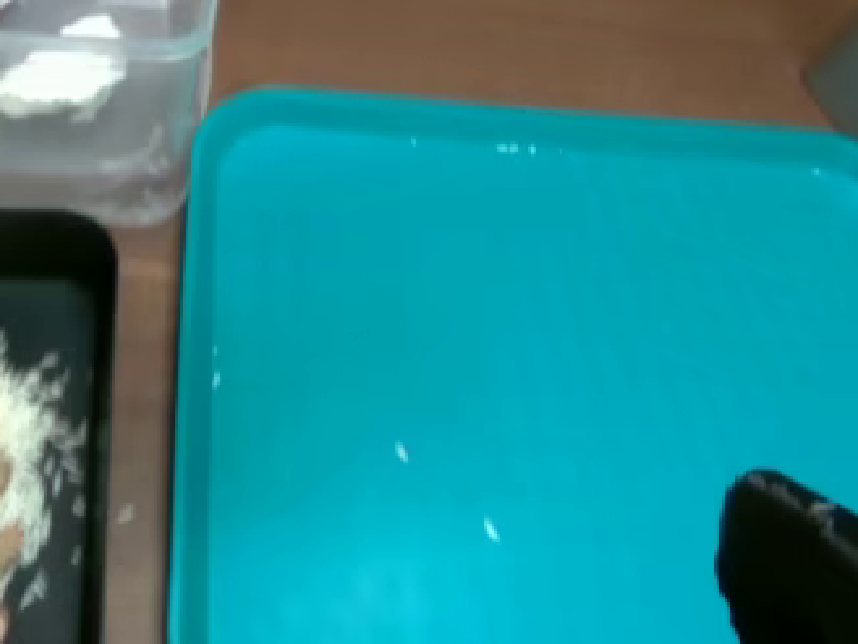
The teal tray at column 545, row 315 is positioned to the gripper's right.
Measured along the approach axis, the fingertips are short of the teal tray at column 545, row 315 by 268 millimeters.
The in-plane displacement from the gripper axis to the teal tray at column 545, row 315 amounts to 106 millimeters right and 153 millimeters down.
